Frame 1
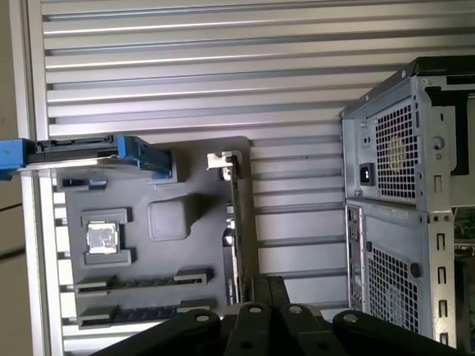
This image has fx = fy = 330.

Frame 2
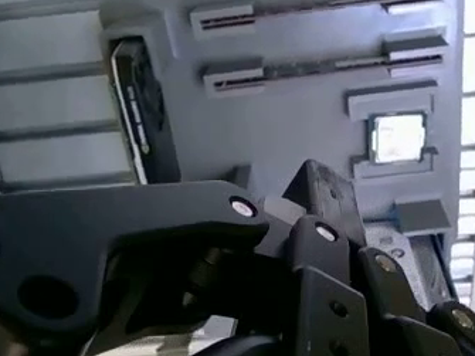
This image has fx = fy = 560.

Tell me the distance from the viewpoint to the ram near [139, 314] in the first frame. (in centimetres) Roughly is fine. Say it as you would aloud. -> thirty-seven centimetres
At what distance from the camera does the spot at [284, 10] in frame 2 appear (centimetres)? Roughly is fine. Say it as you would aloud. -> thirty-four centimetres
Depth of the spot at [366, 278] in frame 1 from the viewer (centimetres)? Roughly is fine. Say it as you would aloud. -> thirty-two centimetres
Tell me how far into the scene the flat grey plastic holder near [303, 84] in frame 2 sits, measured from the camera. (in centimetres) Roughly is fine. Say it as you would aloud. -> thirty-six centimetres
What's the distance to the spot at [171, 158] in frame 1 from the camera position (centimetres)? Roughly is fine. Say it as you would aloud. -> thirty-four centimetres
